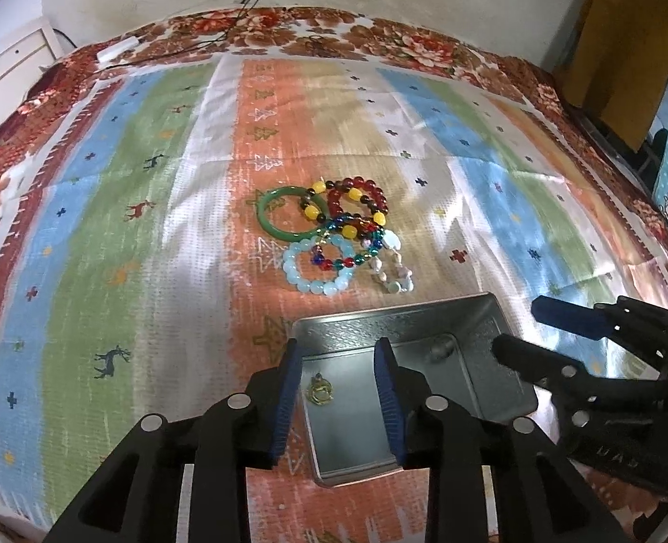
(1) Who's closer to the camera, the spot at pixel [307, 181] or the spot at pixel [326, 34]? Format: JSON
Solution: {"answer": "spot at pixel [307, 181]"}
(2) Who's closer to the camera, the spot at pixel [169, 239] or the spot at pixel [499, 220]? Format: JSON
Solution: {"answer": "spot at pixel [169, 239]"}
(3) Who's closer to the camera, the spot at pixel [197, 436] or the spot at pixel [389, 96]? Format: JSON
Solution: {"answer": "spot at pixel [197, 436]"}
